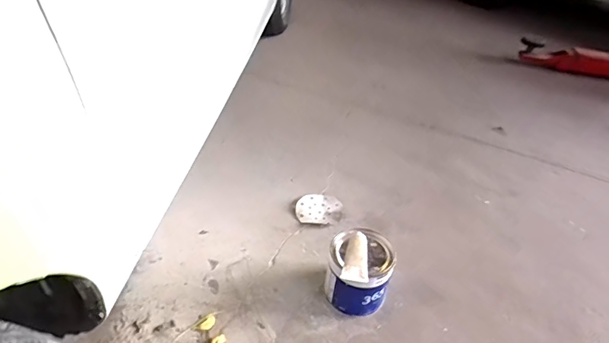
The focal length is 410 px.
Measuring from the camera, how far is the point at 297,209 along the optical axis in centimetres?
123.0

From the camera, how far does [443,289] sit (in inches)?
40.53

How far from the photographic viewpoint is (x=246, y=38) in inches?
54.05

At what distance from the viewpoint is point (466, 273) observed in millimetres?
1056

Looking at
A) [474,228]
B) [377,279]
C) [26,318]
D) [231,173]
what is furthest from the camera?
[231,173]

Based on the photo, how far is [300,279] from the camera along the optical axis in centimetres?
105.0

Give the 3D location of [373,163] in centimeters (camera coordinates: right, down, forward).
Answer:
(26.2, -3.0, 156.5)

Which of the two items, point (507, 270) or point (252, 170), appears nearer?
point (507, 270)

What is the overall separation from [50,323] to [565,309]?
115.1cm

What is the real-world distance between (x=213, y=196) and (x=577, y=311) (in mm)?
1031

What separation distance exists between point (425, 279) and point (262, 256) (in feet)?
1.374

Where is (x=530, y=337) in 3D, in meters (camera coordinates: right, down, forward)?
(0.532, 0.389, 0.971)

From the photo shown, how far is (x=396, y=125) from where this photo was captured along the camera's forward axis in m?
1.626

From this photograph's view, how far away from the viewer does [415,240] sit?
114.2 centimetres

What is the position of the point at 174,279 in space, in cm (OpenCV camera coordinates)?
(-32.2, 26.6, 102.3)

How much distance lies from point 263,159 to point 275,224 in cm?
30.5

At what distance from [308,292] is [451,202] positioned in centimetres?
56.4

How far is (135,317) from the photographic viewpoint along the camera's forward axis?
3.092ft

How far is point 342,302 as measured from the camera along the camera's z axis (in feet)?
3.137

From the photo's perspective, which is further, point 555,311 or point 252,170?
point 252,170

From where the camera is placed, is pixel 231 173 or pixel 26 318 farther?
pixel 231 173

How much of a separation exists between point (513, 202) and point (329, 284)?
2.552ft

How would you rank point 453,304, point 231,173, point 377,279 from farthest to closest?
point 231,173 > point 453,304 > point 377,279
